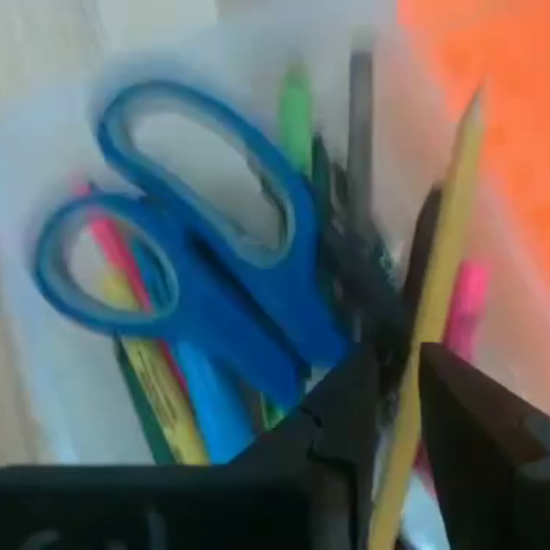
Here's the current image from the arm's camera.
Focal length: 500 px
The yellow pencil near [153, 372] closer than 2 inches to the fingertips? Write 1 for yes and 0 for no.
0

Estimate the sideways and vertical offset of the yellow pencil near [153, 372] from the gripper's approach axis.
2.7 inches to the left, 0.8 inches down

